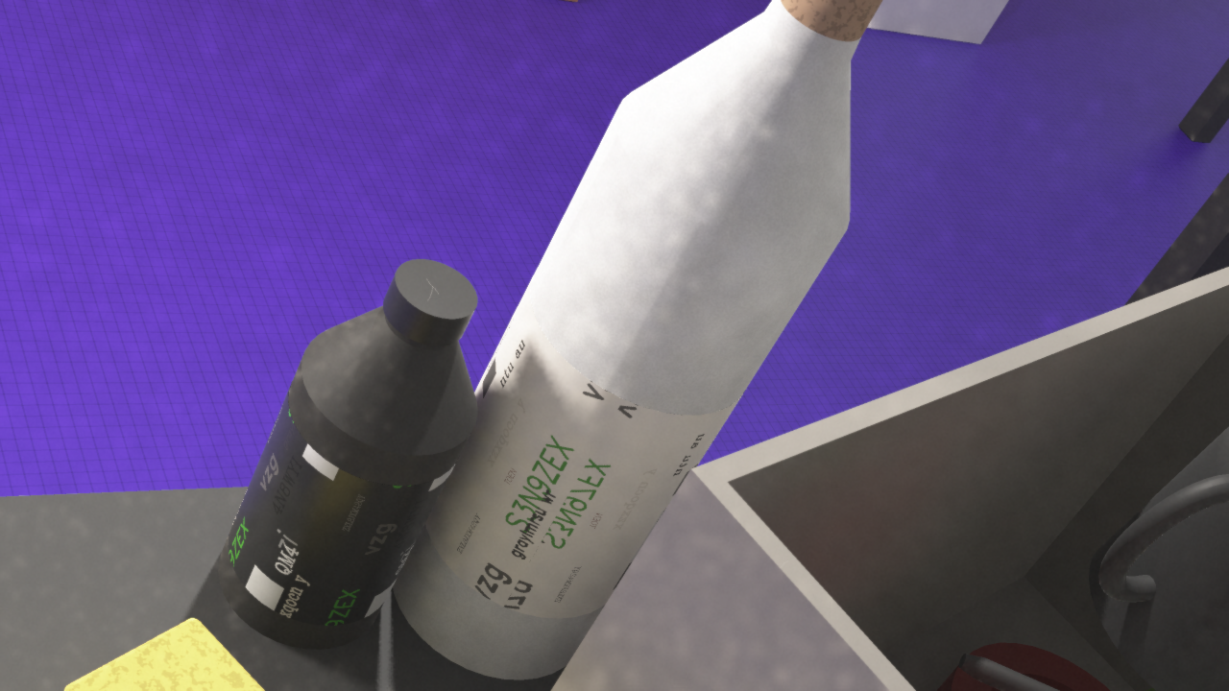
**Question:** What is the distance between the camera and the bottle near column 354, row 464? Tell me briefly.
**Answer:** Estimated at 603 mm.

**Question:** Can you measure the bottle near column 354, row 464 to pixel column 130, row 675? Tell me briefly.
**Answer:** Somewhere around 102 mm.

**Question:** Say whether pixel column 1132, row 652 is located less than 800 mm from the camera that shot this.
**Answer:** Yes

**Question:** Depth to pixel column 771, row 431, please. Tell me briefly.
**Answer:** 1954 mm or so.

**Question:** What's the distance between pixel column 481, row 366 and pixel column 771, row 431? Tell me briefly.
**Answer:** Roughly 348 mm.

